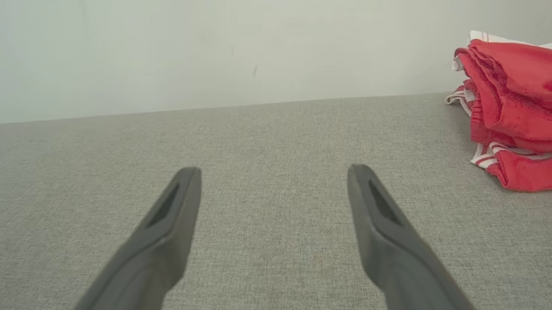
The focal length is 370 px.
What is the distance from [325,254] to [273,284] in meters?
0.039

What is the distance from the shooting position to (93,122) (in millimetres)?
486

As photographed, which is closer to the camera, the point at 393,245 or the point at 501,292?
the point at 393,245

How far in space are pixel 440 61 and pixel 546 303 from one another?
48.5 cm

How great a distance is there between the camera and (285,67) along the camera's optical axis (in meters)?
0.633

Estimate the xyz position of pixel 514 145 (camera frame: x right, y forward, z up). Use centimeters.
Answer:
(19.1, 28.8, 0.8)

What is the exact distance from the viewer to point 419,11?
0.567 metres

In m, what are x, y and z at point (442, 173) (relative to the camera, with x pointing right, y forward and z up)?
(0.136, 0.294, -0.015)

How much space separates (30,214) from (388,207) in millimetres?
314

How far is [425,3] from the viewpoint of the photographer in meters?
0.561

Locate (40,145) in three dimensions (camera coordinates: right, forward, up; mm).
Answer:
(-270, 425, 10)

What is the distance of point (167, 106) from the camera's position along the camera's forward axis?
68.9cm

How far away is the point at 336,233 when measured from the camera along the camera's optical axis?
0.817 feet

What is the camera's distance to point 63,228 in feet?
0.934

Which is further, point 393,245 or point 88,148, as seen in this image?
point 88,148

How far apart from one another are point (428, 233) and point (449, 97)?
9.30 inches

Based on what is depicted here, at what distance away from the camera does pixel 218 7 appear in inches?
23.68

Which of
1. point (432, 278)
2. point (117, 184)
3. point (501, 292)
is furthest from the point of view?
point (117, 184)

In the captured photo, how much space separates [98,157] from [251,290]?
0.811ft

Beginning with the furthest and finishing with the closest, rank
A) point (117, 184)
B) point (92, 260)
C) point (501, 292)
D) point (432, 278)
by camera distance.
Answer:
point (117, 184)
point (92, 260)
point (501, 292)
point (432, 278)

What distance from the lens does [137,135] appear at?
427mm

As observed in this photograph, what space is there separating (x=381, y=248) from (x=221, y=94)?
611mm

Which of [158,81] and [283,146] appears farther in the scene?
[158,81]
